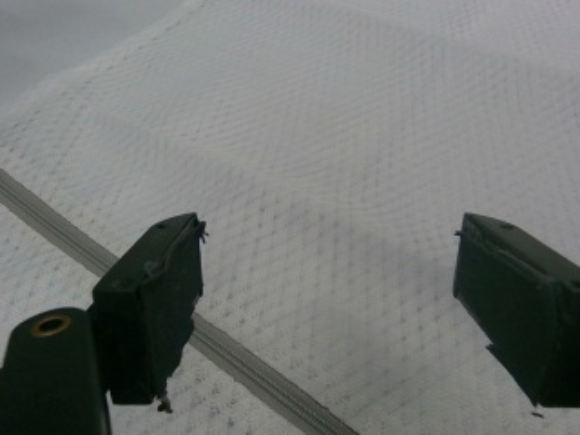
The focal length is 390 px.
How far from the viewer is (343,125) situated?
0.735 feet

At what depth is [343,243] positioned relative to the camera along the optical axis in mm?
182

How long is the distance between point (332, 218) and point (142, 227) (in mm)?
93

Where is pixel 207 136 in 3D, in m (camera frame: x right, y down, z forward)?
(-0.047, -0.046, 0.224)

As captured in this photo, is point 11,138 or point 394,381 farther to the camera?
point 11,138

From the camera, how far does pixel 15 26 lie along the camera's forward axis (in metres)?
0.296

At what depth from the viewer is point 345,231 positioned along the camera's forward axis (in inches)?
7.32

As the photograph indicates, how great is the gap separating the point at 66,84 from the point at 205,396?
0.725 ft

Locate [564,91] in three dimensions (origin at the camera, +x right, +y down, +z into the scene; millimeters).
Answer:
(161, -74, 227)

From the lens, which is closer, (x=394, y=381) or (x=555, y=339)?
(x=555, y=339)

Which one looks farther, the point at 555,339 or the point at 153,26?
the point at 153,26

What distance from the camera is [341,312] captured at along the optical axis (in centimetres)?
16.4

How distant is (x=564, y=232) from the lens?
177 mm

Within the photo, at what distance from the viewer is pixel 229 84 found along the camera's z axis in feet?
0.818

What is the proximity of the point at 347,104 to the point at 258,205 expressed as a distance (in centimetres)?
8.7

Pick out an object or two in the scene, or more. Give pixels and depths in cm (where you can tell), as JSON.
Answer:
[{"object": "mesh", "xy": [338, 164]}, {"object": "zipper strip", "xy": [48, 222], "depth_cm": 19.5}]

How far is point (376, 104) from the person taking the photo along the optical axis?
0.760ft

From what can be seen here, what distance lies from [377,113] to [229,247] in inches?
4.62
